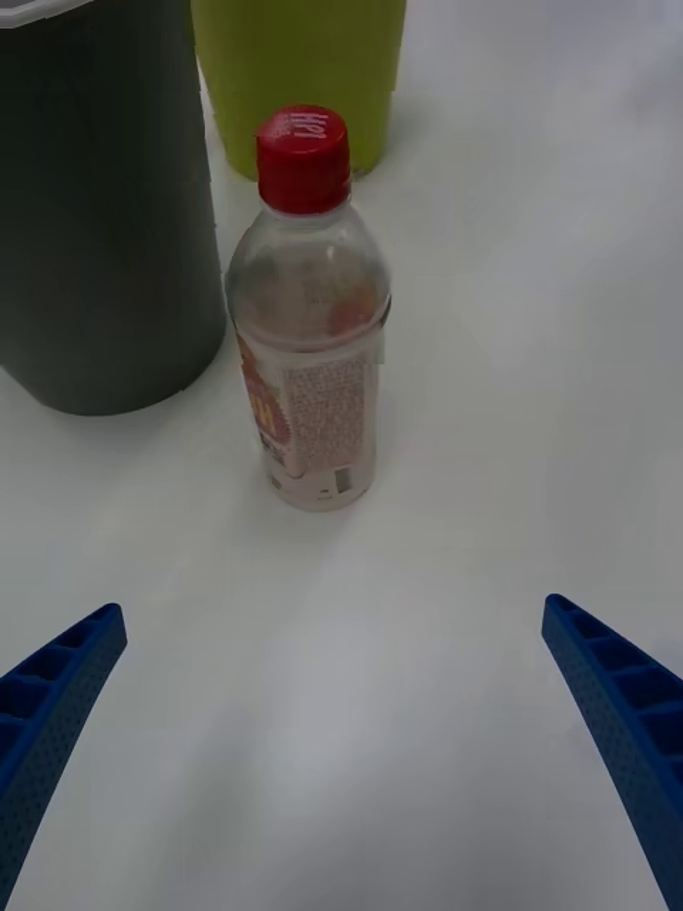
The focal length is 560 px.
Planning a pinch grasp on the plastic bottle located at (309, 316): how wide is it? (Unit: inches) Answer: Roughly 2.6 in.
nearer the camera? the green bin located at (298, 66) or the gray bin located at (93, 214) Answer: The gray bin.
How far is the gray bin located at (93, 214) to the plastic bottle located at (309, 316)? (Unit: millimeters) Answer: Roughly 126 mm.
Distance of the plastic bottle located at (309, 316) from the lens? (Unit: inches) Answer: Roughly 8.2 in.
